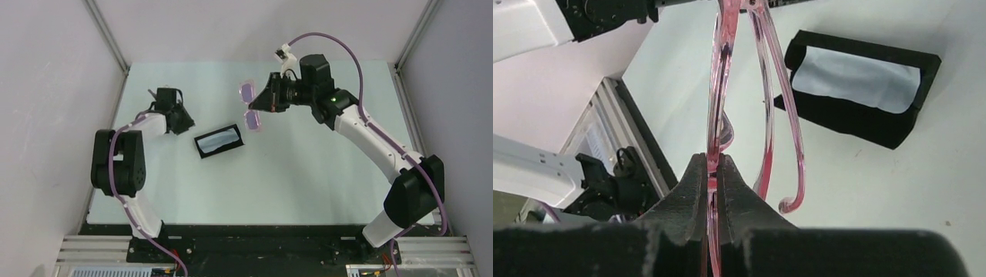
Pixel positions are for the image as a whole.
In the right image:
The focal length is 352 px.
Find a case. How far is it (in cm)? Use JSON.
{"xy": [861, 115], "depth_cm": 39.4}
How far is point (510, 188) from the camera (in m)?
0.427
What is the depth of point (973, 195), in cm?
31.2
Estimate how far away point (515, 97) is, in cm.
71.4
